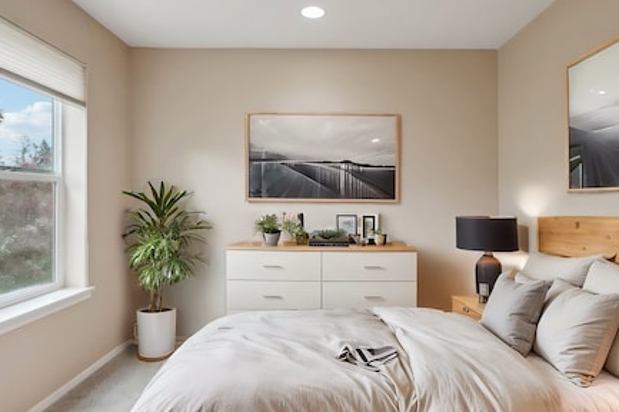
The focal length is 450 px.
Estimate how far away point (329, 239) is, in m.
3.96
